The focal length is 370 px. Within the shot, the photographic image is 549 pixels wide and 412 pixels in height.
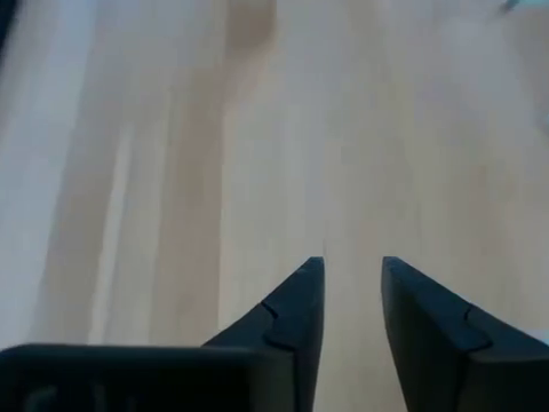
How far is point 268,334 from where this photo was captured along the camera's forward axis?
62mm

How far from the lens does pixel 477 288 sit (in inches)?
8.31

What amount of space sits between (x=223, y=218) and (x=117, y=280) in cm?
8.5

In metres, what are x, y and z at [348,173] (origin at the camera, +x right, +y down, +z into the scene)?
(0.053, -0.023, 0.261)

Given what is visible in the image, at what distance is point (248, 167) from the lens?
0.28 m

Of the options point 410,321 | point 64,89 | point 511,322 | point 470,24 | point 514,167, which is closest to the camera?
point 410,321

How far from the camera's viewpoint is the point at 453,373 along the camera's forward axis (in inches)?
2.29

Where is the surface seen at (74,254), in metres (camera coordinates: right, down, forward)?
(-0.145, 0.036, 0.283)

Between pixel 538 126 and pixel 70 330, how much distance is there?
35.0 centimetres

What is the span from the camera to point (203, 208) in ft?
0.90

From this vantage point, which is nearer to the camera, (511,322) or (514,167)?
(511,322)

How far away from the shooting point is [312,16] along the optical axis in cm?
33.0

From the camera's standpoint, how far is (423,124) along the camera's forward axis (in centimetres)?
26.3

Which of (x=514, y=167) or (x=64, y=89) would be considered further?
(x=64, y=89)

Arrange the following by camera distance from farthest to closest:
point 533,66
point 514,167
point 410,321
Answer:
point 533,66 > point 514,167 > point 410,321

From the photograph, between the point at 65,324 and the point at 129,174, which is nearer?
the point at 65,324

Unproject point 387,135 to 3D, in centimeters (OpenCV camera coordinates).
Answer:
(8.3, -5.2, 26.6)

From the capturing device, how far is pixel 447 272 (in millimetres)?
219

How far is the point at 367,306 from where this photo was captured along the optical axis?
222 millimetres

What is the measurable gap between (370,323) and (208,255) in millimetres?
116

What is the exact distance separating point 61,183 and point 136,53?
14.0cm

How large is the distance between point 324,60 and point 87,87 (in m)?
0.22

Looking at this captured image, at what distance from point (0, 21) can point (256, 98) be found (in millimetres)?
316
